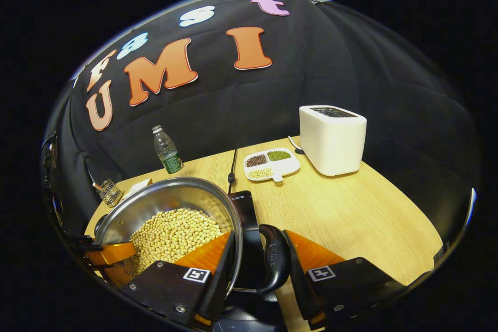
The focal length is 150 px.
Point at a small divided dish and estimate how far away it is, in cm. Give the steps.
Location: (285, 166)
Endpoints: (244, 171), (298, 160)
Size in the image = sqrt((298 - 244)^2 + (171 - 160)^2) = 55 px
True size: about 15.4 cm
Depth = focal length * true size / size in the image = 150 * 15.4 / 55 = 42.0 cm
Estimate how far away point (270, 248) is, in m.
0.114
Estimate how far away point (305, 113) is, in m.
0.354
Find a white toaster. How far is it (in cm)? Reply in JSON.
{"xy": [332, 127], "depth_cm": 26.7}
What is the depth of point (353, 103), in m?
0.557
